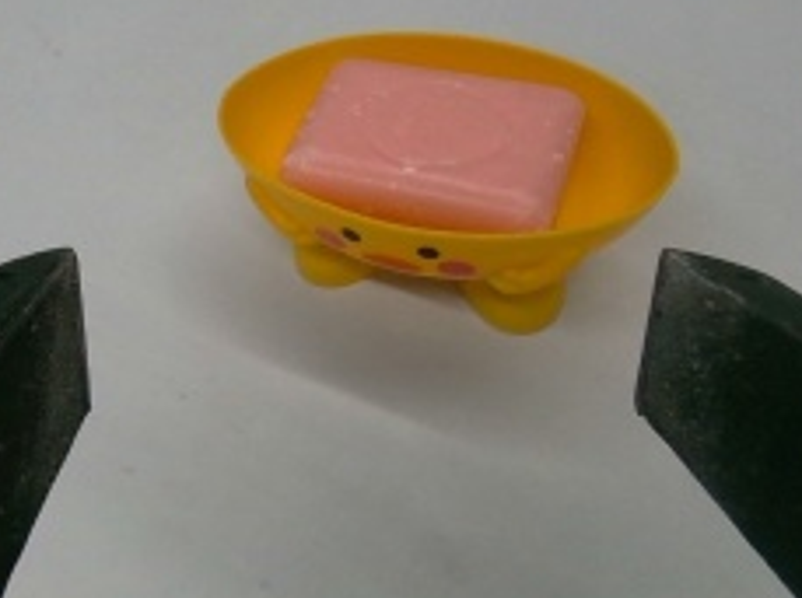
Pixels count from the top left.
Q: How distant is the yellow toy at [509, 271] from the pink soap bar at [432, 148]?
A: about 1.5 in
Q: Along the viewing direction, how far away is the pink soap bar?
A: about 8.1 in
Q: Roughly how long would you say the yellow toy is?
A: about 4.7 in
